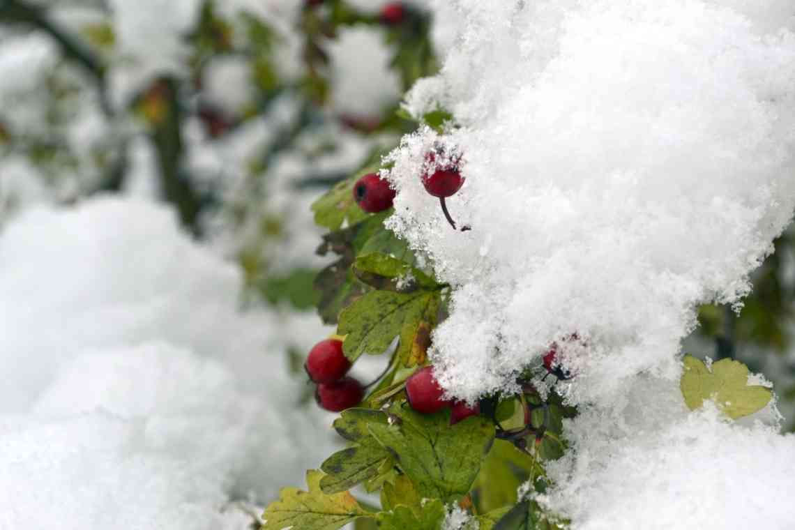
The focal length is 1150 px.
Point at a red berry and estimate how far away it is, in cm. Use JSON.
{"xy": [339, 394], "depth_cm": 27.2}
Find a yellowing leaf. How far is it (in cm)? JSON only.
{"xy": [722, 387], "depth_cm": 22.2}
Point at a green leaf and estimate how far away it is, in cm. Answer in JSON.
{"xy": [437, 450], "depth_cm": 23.0}
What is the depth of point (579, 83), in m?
0.230
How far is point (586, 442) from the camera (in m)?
0.226
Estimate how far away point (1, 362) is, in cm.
40.0
